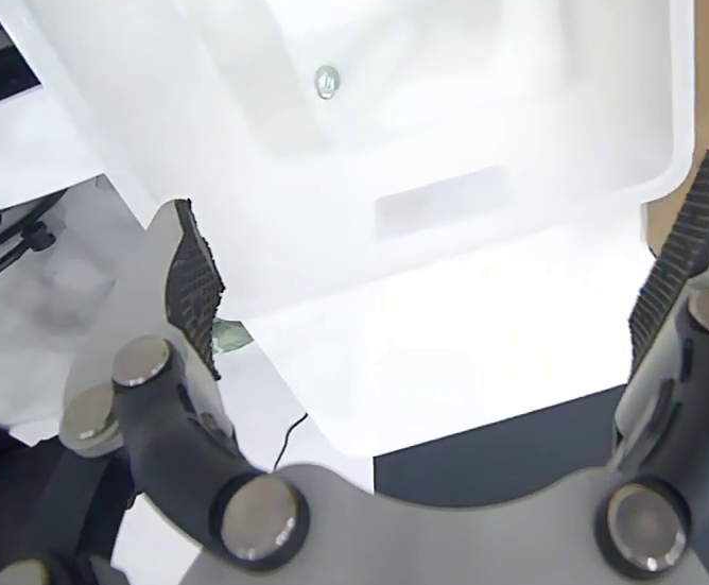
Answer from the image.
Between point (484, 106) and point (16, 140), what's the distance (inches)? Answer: 24.5in or so.
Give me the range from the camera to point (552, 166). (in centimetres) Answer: 28.0cm.
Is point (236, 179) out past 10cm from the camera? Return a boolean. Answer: True
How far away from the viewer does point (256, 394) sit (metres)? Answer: Somewhere near 1.678m.
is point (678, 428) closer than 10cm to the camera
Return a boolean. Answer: True
